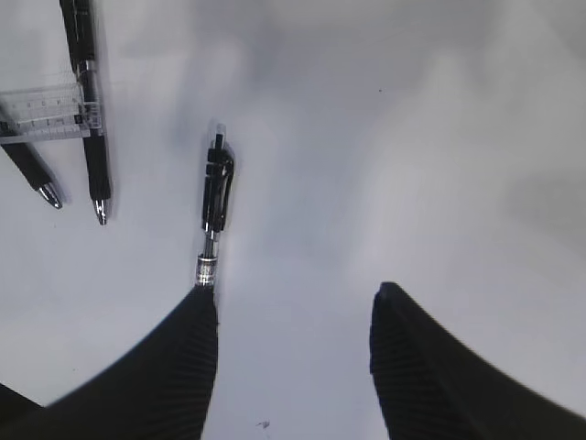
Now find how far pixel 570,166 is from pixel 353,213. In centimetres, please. About 12.2 centimeters.
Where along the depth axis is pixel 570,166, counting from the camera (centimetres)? About 25.1 centimeters.
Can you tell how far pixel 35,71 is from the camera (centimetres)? About 27.0 centimeters.
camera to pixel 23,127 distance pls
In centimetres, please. About 27.7 centimeters.
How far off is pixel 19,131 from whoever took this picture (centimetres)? About 27.5 centimeters.
